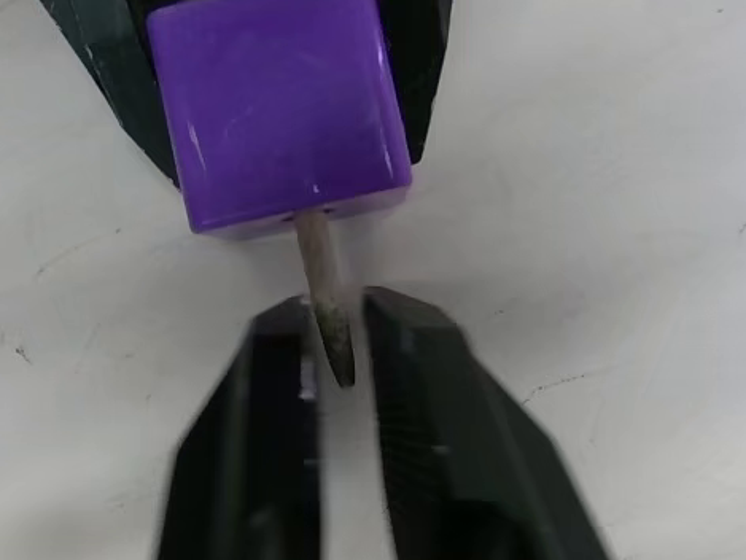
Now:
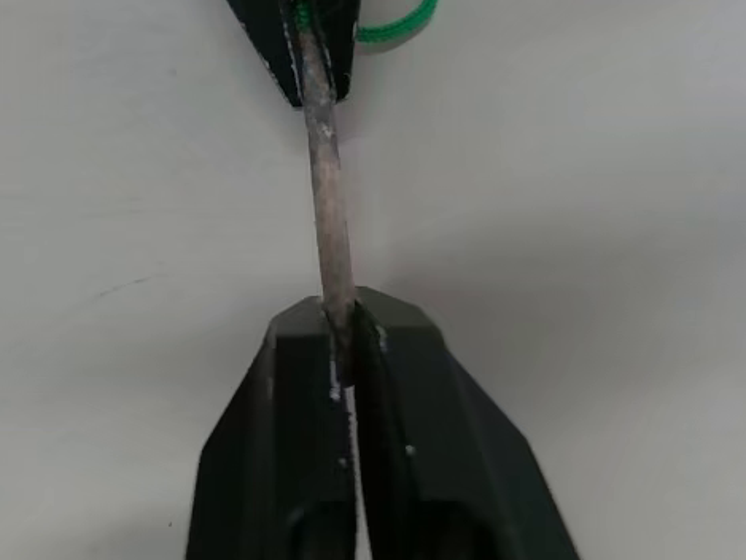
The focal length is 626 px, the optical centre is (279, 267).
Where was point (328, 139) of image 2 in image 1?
moved
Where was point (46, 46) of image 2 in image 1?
out of view
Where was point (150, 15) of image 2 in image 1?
out of view
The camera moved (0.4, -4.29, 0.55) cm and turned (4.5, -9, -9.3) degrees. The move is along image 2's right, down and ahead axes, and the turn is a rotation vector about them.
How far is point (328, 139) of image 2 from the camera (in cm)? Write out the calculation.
Same point in image 1: it moved, so can't triangulate
Depth ≈ 9.3 cm
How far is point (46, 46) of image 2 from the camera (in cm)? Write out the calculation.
Same point in image 1: out of view, so can't triangulate
Depth ≈ 11.3 cm
